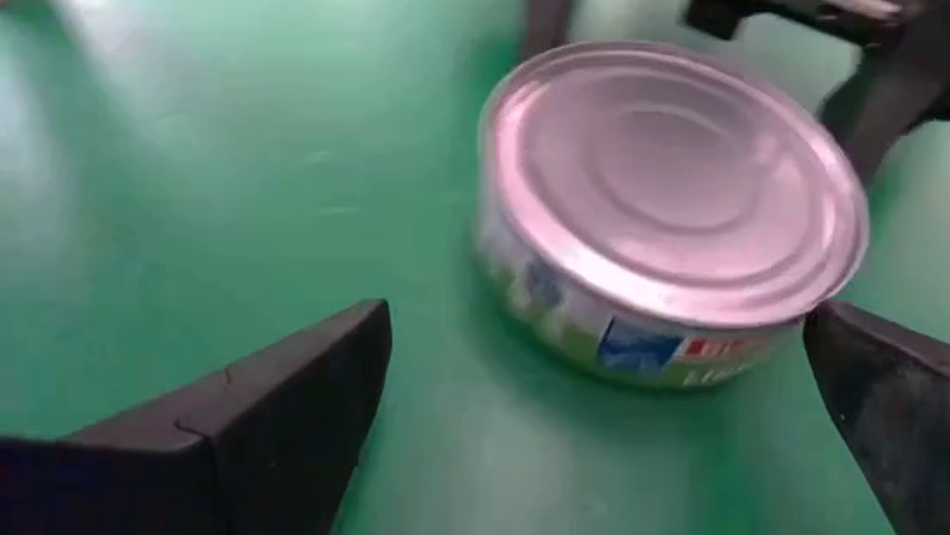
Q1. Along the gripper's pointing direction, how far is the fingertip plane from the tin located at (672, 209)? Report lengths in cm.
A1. 0.9 cm

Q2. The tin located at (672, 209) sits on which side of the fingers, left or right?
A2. Right

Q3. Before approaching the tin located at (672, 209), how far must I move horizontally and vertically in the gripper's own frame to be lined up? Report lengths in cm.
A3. 1.3 cm right / 2.2 cm up

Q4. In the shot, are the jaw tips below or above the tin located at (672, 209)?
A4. Below

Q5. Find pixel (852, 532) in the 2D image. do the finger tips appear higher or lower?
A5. Higher

